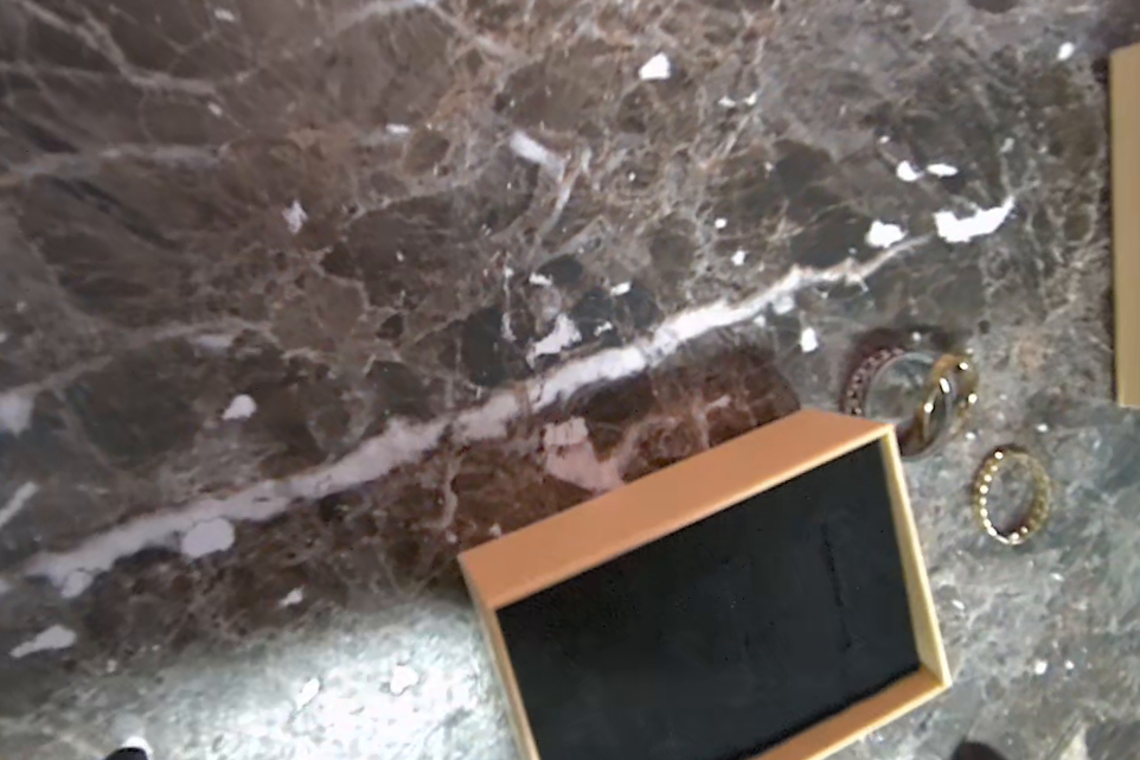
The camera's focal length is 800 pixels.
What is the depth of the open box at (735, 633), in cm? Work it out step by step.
Actual size ≈ 7.8 cm
Opposite edges: (514, 727), (921, 556)
Size in pixels = √((921 − 514)² + (727 − 556)²) = 441 px
Distance = focal length × actual size ÷ size in pixels = 800 × 7.8 ÷ 441 = 14.1 cm
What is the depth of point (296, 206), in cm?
13.5
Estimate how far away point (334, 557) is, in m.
0.139
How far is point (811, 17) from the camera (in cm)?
16.1
